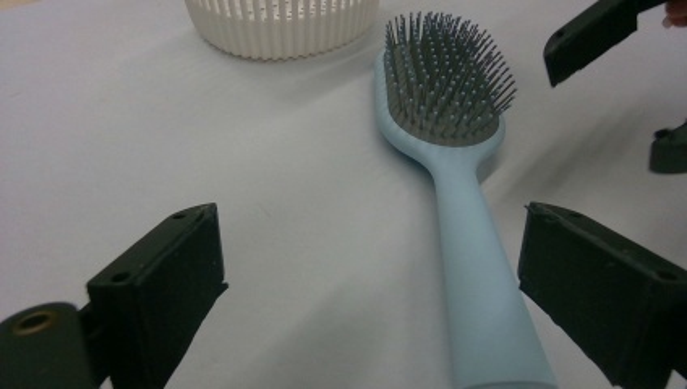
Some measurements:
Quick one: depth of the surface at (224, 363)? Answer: 12.8 centimeters
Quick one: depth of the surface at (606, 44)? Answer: 15.4 centimeters
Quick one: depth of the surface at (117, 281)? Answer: 6.1 centimeters
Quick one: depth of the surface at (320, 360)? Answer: 13.1 centimeters
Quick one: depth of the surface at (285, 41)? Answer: 23.7 centimeters
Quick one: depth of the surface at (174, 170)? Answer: 18.4 centimeters
